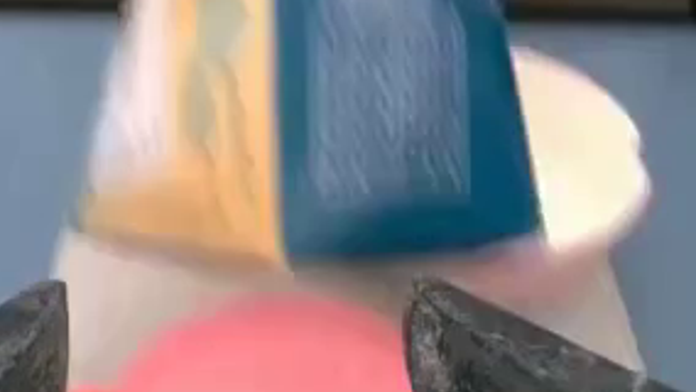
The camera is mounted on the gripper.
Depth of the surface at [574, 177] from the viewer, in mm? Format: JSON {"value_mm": 523}
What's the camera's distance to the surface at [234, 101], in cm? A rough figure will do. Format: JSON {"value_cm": 17}
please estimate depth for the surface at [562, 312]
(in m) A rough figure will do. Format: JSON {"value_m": 0.52}
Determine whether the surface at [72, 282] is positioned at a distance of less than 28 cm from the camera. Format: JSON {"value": false}
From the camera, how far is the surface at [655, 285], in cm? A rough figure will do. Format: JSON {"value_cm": 54}
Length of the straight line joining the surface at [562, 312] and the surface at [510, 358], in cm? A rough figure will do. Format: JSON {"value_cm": 45}
